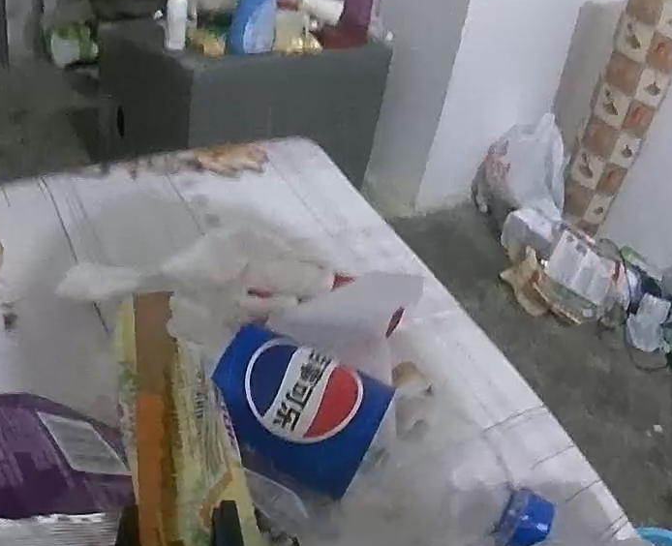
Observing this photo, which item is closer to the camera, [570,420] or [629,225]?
[570,420]

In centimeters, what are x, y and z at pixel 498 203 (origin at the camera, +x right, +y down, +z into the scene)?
(45.1, -19.7, 159.4)

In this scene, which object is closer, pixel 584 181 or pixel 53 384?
pixel 53 384

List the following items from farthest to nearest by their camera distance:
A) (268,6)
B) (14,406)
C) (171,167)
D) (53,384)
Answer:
1. (268,6)
2. (171,167)
3. (53,384)
4. (14,406)

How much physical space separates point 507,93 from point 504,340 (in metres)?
0.690

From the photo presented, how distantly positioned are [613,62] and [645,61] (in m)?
0.100

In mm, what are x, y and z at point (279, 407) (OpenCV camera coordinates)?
(-24, 58, 251)

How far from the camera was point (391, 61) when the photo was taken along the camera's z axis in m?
1.456

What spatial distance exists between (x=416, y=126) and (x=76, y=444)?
138.9 cm

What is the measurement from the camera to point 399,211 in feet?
5.038

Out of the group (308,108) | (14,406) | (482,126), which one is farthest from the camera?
(482,126)

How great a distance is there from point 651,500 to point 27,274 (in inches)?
43.95

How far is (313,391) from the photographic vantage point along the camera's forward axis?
256 millimetres

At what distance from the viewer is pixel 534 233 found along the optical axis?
143.9 cm

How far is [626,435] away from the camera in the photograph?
1098 millimetres

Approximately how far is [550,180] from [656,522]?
36.96 inches

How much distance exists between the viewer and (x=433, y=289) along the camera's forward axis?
45.4 cm

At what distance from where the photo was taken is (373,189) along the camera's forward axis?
1.588 metres

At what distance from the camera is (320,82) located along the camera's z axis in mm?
1202

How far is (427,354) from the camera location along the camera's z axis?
393mm

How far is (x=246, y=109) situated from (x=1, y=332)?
2.816 feet

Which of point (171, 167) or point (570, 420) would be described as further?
point (570, 420)

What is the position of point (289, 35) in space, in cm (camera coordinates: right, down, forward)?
(-7.0, -47.3, 111.7)
